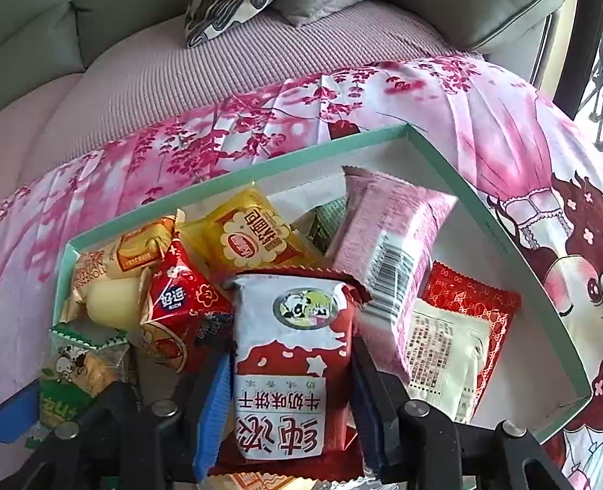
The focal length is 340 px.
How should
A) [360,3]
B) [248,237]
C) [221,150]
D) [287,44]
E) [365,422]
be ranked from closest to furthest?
[365,422], [248,237], [221,150], [287,44], [360,3]

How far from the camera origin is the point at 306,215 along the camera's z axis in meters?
0.21

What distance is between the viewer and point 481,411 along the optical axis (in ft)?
0.47

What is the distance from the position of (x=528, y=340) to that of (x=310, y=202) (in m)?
0.17

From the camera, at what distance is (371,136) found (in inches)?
9.53

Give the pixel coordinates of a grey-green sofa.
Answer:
(7, 31)

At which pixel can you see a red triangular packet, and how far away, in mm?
[176,310], 145 mm

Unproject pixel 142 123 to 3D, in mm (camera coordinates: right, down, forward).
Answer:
(-199, -156, 369)

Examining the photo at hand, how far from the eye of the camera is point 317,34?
41.2cm

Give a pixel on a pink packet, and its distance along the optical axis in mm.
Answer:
(389, 250), 135 mm

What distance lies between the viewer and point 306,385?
0.10 m

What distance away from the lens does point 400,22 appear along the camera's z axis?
429mm

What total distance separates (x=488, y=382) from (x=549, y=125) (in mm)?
287

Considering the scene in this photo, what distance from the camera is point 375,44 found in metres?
0.40

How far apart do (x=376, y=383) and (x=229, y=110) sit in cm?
32.1

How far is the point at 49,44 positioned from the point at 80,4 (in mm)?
144

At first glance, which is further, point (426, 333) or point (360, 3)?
point (360, 3)

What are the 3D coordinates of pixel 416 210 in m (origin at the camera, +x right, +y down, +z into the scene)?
(0.052, -0.015, 0.144)

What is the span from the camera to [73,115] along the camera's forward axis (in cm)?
41.7

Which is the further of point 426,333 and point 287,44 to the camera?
point 287,44
